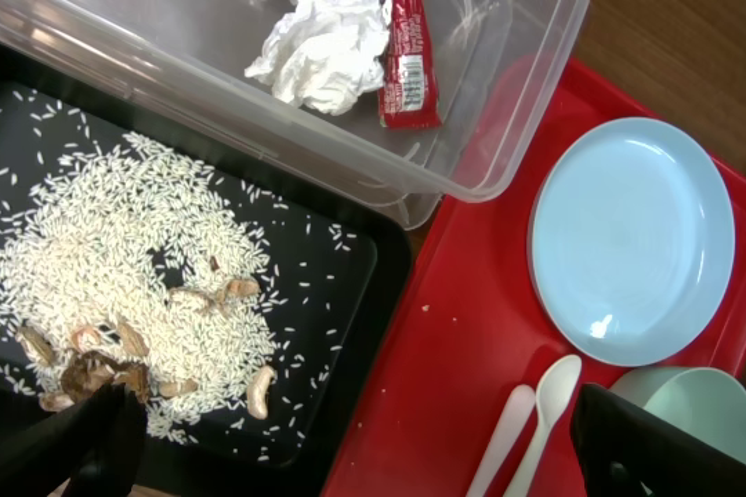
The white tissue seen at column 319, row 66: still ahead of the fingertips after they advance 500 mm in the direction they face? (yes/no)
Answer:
No
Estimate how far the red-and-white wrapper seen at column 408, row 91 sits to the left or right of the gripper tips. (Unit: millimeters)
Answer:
Roughly 31 mm to the right for the red-and-white wrapper seen at column 408, row 91.
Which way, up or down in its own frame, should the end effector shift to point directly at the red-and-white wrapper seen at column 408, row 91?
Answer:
To aim directly at the red-and-white wrapper seen at column 408, row 91, the end effector must shift, in its own frame, up.
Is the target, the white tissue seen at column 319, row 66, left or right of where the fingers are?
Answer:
From what I can see, left.
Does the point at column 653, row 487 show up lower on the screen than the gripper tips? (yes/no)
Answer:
Yes.
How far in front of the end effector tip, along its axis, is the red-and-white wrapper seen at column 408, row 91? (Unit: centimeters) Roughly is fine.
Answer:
Looks like 22 cm.
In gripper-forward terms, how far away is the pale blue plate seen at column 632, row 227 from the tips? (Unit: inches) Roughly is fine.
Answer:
That'd be 10 in.
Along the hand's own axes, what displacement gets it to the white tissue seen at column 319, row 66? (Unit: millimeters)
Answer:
The TCP reaches the white tissue seen at column 319, row 66 after a tool-frame translation of 22 mm to the left, 53 mm up and 210 mm forward.
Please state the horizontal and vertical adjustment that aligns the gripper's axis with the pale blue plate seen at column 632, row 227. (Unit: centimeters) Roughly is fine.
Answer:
To line the gripper up with the pale blue plate seen at column 632, row 227 in its own frame, it should move 22 cm to the right and 7 cm down.
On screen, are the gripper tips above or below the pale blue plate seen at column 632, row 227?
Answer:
In the camera image, the gripper tips are below the pale blue plate seen at column 632, row 227.
